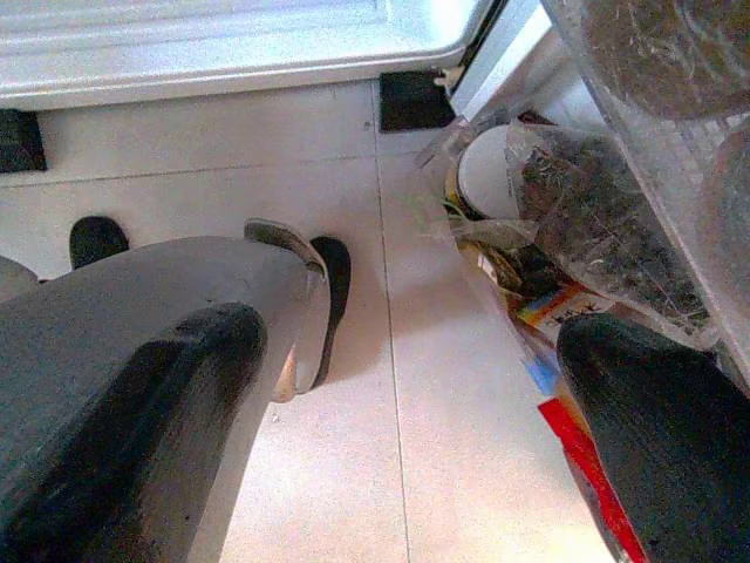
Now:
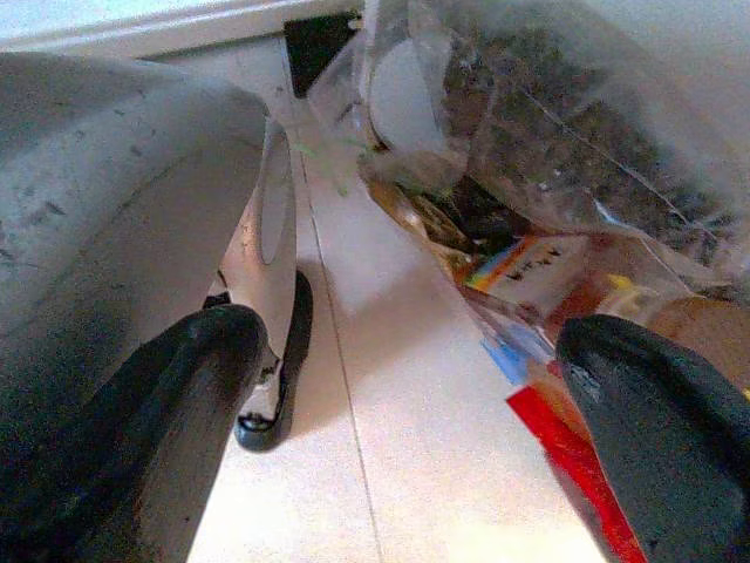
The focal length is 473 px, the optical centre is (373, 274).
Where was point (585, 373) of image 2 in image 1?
on the gripper
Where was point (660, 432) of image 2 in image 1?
on the gripper
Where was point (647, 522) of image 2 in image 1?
on the gripper
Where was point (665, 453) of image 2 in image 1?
on the gripper
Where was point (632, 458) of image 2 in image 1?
on the gripper
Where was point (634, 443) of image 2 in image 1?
on the gripper
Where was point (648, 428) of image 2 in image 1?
on the gripper
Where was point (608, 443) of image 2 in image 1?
on the gripper
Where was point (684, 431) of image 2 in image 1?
on the gripper
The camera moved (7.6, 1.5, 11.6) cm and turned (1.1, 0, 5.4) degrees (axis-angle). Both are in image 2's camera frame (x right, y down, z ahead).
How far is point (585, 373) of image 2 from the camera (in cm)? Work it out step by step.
In image 1: it moves with the camera, so can't triangulate
Depth ≈ 9.3 cm
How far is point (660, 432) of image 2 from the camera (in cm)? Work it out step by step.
In image 1: it moves with the camera, so can't triangulate
Depth ≈ 7.2 cm
